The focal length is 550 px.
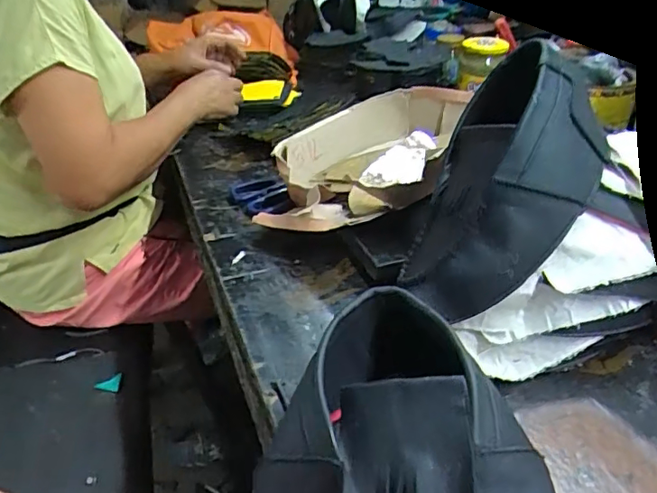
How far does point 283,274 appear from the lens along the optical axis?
56.4cm

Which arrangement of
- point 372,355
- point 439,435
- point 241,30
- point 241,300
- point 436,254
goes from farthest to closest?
point 241,30 → point 241,300 → point 436,254 → point 372,355 → point 439,435

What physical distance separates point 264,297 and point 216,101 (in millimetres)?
422

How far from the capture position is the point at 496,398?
339mm

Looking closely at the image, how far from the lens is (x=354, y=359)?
39.5cm

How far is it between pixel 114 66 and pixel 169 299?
0.35 m

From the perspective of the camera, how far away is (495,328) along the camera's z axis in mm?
430

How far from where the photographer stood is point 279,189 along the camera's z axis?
0.69 meters

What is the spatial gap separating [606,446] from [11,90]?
69.5 cm

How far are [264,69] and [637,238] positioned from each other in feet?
2.36

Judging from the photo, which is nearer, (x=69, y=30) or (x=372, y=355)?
(x=372, y=355)

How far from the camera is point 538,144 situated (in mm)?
412

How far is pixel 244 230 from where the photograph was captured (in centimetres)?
63.0

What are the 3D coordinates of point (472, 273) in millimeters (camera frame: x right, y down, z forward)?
(110, 20, 420)

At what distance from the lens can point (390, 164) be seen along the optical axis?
2.063 ft

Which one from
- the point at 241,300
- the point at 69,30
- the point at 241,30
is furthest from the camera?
the point at 241,30

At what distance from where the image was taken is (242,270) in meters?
0.57

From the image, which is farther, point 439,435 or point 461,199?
point 461,199

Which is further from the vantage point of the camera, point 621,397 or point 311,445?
point 621,397

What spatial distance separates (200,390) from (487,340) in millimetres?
1066

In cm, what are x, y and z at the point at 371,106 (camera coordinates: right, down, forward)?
(5.7, -18.8, 73.6)

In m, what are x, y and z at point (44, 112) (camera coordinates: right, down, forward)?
(-0.330, -0.156, 0.638)

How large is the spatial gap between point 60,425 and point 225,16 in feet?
2.80
